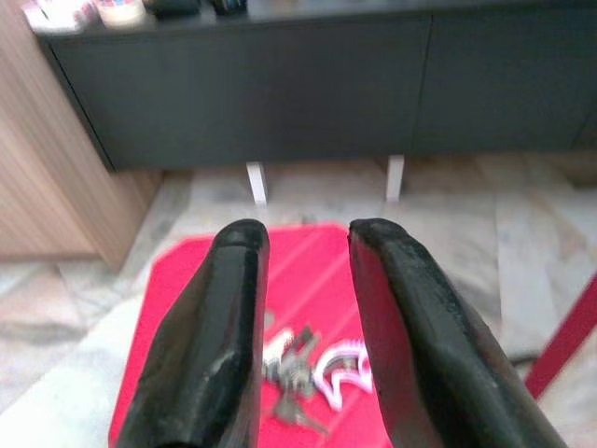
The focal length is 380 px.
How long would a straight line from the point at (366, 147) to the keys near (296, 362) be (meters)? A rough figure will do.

0.67

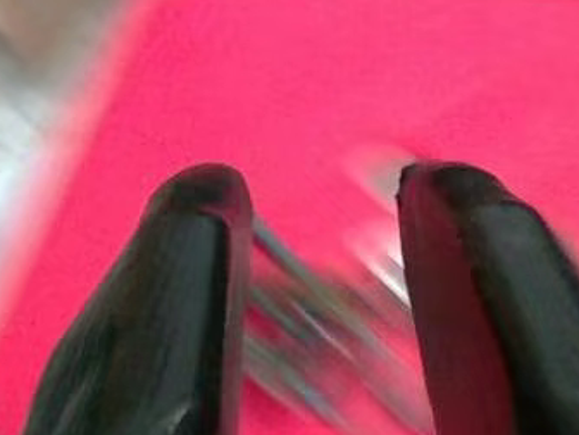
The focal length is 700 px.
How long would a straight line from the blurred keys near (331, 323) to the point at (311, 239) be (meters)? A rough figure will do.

0.04

